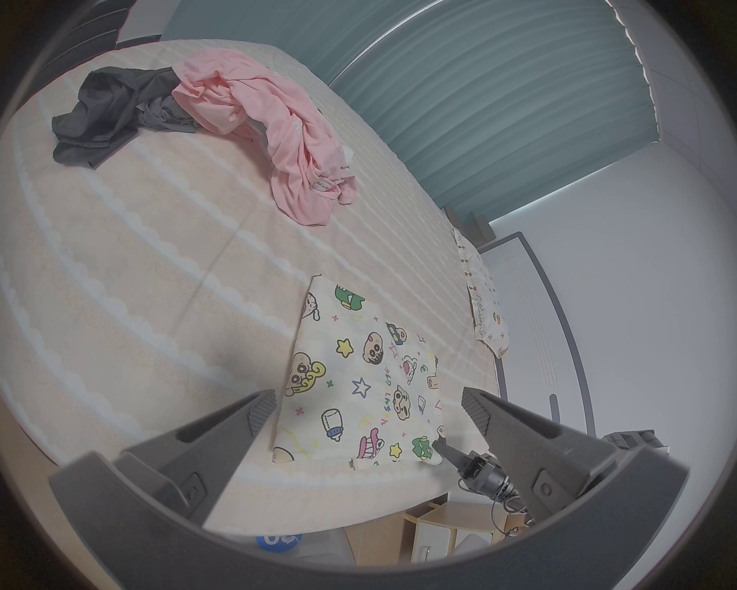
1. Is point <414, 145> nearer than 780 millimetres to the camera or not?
No
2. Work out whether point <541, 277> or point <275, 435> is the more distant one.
Point <541, 277>
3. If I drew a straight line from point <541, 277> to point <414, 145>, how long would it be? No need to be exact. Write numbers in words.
One thousand two hundred forty-one millimetres
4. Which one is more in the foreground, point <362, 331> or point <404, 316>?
Point <362, 331>
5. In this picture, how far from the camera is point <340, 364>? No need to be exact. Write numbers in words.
Two hundred nineteen millimetres
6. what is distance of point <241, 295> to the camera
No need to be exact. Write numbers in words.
One hundred ninety-six millimetres
